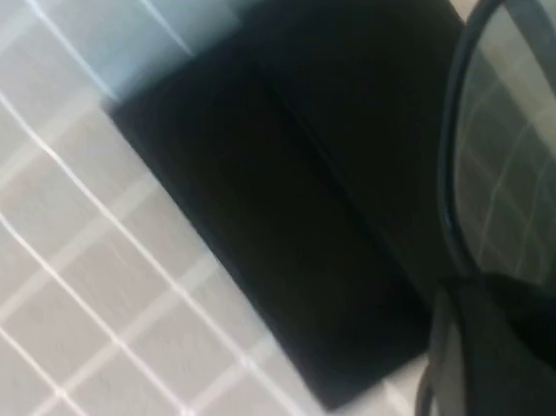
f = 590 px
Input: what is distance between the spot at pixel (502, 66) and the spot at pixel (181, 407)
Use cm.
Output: ~21.3 cm
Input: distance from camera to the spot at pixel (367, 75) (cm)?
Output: ~24.9 cm
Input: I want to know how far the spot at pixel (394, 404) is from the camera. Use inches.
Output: ~10.9 in
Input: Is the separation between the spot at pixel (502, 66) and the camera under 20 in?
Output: yes
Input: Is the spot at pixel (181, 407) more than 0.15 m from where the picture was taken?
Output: yes
